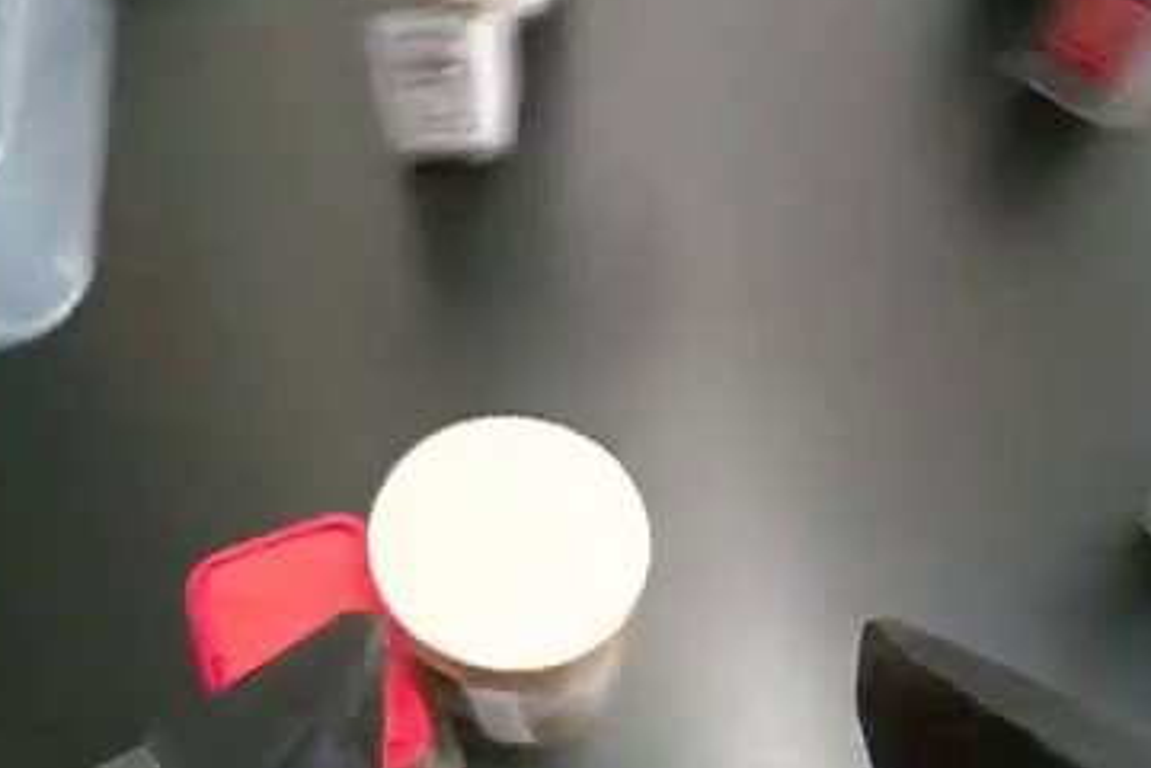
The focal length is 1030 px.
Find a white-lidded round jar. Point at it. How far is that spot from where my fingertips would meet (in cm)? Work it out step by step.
Where the fingertips would meet: pixel (629, 652), depth ≈ 10.9 cm
White-lidded round jar: pixel (465, 120), depth ≈ 39.4 cm
Forward = object depth − fingertip depth = 39.4 − 10.9 = 28.5 cm
Right of the fingertips ≈ -3.5 cm
Down from the fingertips ≈ -15.5 cm
Distance = √(forward² + right² + down²) = √(28.5² + (-3.5)² + (-15.5)²) = 32.6 cm
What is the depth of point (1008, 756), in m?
0.077
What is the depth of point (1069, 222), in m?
0.389
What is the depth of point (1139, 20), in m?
0.376
